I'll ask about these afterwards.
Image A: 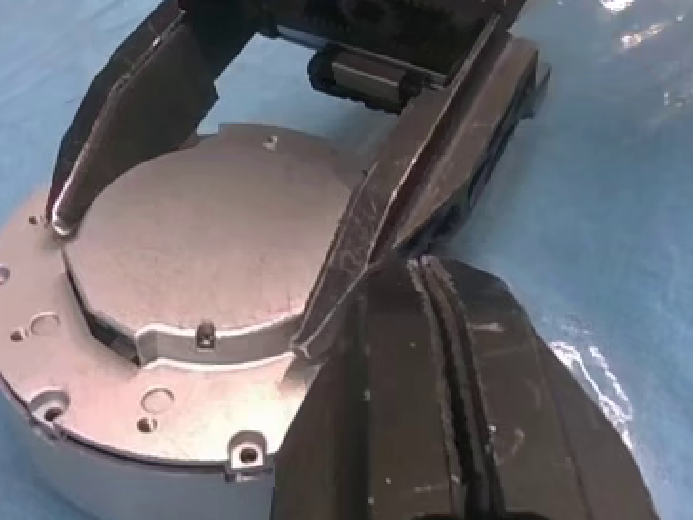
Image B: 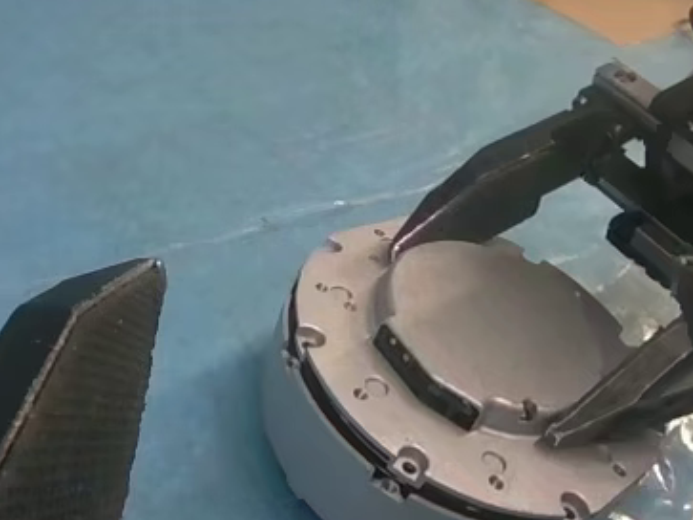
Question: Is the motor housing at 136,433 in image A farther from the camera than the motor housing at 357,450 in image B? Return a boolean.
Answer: false

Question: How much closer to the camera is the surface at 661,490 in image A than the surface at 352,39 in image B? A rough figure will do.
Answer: 9in

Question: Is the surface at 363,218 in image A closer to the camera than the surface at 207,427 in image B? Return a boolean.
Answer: true

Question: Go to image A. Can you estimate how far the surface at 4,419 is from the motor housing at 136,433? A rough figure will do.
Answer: approximately 2in

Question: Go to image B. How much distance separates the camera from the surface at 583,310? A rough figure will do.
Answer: approximately 8in

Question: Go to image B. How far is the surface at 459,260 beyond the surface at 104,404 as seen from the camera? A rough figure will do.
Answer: approximately 4in

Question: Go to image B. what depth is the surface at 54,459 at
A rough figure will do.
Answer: approximately 3in

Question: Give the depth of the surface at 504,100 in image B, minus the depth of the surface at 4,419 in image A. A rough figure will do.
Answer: 9in

